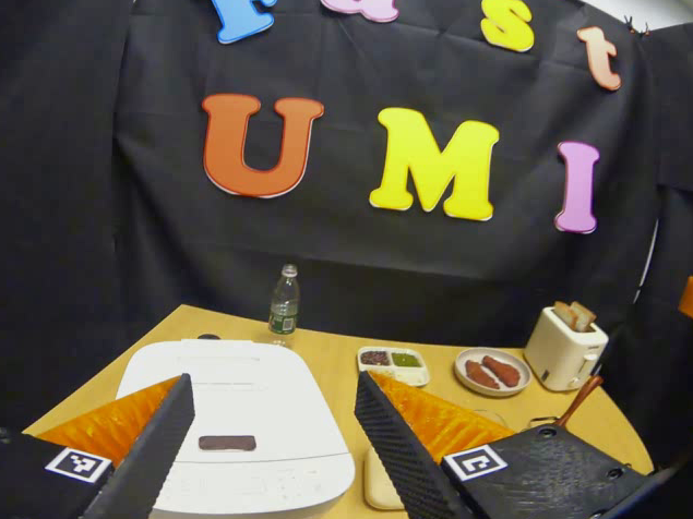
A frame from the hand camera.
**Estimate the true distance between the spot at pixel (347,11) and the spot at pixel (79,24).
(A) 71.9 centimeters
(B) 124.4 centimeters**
(A)

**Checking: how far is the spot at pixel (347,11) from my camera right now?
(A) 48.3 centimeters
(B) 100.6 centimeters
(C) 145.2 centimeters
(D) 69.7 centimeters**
(D)

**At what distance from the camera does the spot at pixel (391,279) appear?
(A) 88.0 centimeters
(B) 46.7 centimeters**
(A)

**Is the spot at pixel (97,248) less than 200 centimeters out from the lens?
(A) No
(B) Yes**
(B)

